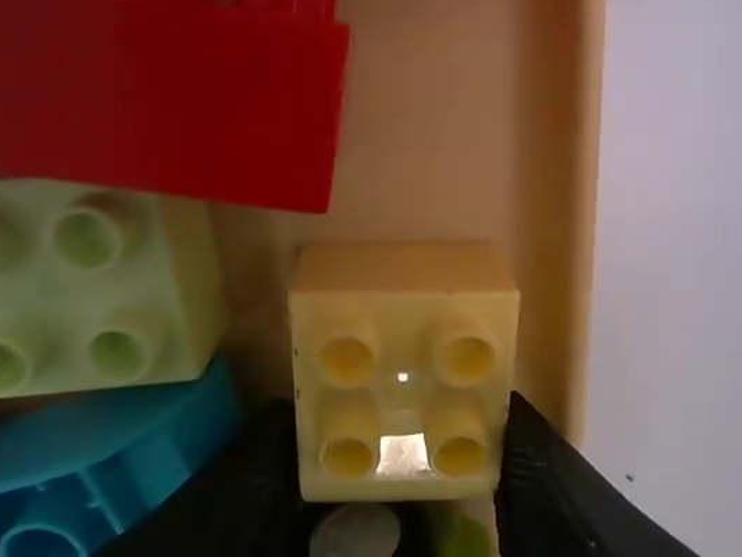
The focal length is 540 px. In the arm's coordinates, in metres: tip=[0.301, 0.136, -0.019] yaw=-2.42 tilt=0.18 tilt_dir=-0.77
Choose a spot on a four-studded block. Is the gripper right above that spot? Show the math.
Four-studded block: at (406, 396)
Going straight down, the gripper lands at: (395, 425)
Gap right in the image ≈ 0.001 m
Gap up in the image ≈ 0.015 m
Image right, in the arm's axes = (cos(yaw), sin(yaw)) = (cos(-2.42), sin(-2.42)) = (-0.751, -0.661)
Image up, in the arm's axes = (-sin(yaw), cos(yaw)) = (0.661, -0.751)
Move = gap right × image right + gap up × image up = 0.001 × (-0.751, -0.661) + 0.015 × (0.661, -0.751) = (0.009, -0.012) m
Goal = tip + move = (0.301, 0.136) + (0.009, -0.012) = (0.310, 0.124) m
Distance to move = √(0.009² + (-0.012)²) = 0.015 m
Lined up (within 0.02 m)? 0.015 < 0.02, so yes
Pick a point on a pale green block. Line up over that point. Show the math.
Pale green block: at (75, 282)
Going straight down, the gripper lands at: (395, 425)
Gap right in the image ≈ -0.043 m
Gap up in the image ≈ 0.033 m
Image right, in the arm's axes = (cos(yaw), sin(yaw)) = (cos(-2.42), sin(-2.42)) = (-0.751, -0.661)
Image up, in the arm's axes = (-sin(yaw), cos(yaw)) = (0.661, -0.751)
Move = gap right × image right + gap up × image up = -0.043 × (-0.751, -0.661) + 0.033 × (0.661, -0.751) = (0.054, 0.004) m
Goal = tip + move = (0.301, 0.136) + (0.054, 0.004) = (0.355, 0.140) m
Distance to move = √(0.054² + 0.004²) = 0.054 m
Lined up already (within 0.02 m)? 0.054 ≥ 0.02, so no
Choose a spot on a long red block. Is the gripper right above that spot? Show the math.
Long red block: at (146, 92)
Going straight down, the gripper lands at: (395, 425)
Gap right in the image ≈ -0.024 m
Gap up in the image ≈ 0.059 m
Image right, in the arm's axes = (cos(yaw), sin(yaw)) = (cos(-2.42), sin(-2.42)) = (-0.751, -0.661)
Image up, in the arm's axes = (-sin(yaw), cos(yaw)) = (0.661, -0.751)
Move = gap right × image right + gap up × image up = -0.024 × (-0.751, -0.661) + 0.059 × (0.661, -0.751) = (0.057, -0.028) m
Goal = tip + move = (0.301, 0.136) + (0.057, -0.028) = (0.358, 0.108) m
Distance to move = √(0.057² + (-0.028)²) = 0.064 m
Lined up (within 0.02 m)? 0.064 ≥ 0.02, so no
